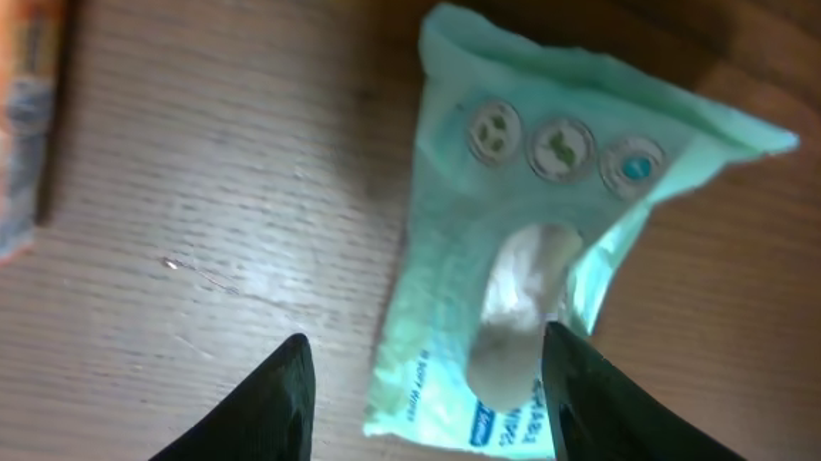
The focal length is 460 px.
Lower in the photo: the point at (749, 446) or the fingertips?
The point at (749, 446).
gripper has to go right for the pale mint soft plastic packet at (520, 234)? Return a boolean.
True
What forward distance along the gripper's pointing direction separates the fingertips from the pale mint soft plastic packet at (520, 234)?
2.7 centimeters forward.
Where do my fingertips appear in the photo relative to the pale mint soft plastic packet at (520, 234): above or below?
Below.
